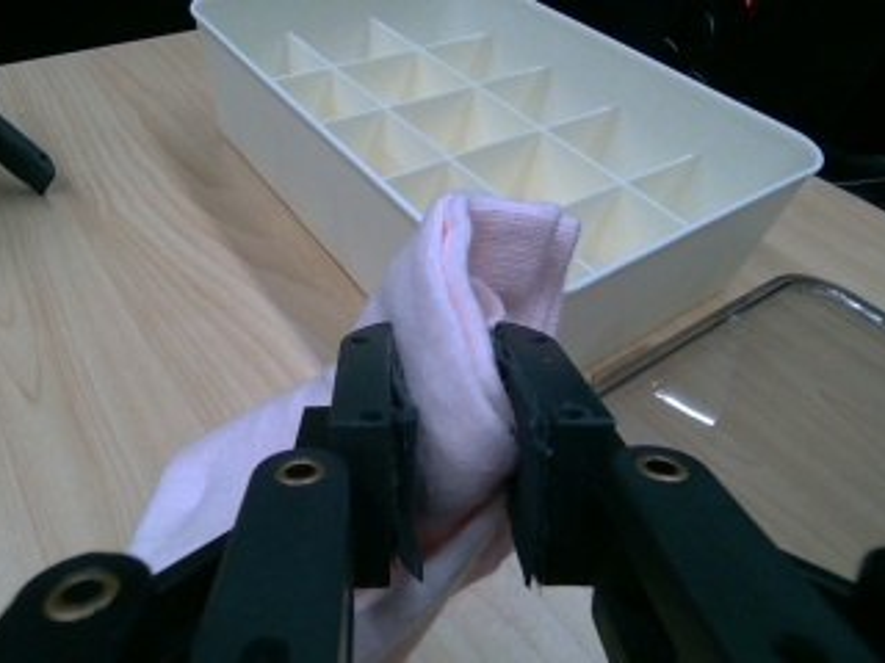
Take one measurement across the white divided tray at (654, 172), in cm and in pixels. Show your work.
True size ≈ 29.2 cm
Opposite edges: (211, 66), (751, 248)
Size in pixels = √((751 − 211)² + (248 − 66)²) = 570 px
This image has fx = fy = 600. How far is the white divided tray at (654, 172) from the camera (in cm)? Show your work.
Distance = focal length × true size / size in pixels = 600 × 29.2 / 570 = 30.7 cm
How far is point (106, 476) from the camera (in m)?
0.223
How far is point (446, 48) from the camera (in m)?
0.393
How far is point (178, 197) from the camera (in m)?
0.341
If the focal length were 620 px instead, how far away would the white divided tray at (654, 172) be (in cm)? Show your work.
Distance = focal length × true size / size in pixels = 620 × 29.2 / 570 = 31.8 cm
